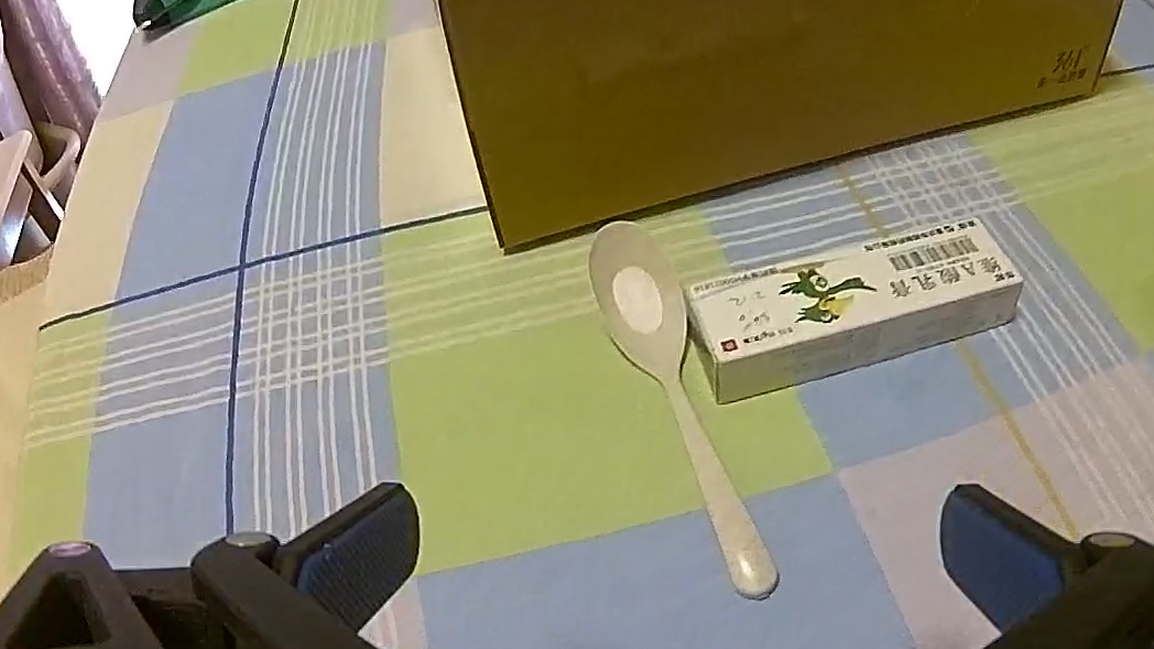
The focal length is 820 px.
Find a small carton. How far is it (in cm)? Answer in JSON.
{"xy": [776, 326], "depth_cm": 28.8}
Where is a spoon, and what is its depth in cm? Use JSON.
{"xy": [635, 287], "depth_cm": 32.5}
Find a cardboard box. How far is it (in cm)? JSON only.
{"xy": [630, 77], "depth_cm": 30.4}
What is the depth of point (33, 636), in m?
0.063
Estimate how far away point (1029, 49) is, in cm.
37.2
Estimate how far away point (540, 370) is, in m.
0.311
